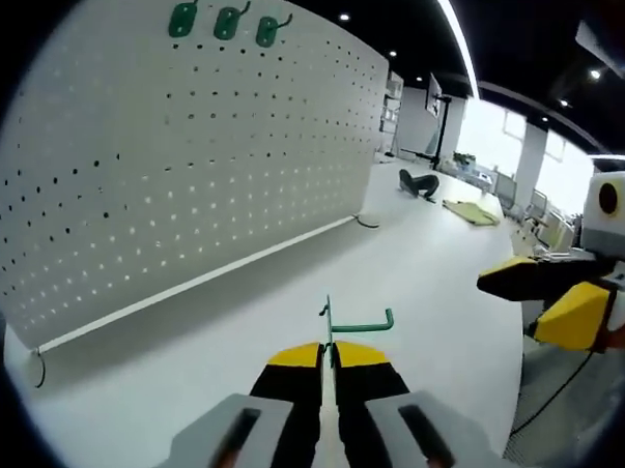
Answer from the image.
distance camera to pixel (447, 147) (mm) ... 4229
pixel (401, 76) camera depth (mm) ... 4036
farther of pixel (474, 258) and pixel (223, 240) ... pixel (474, 258)
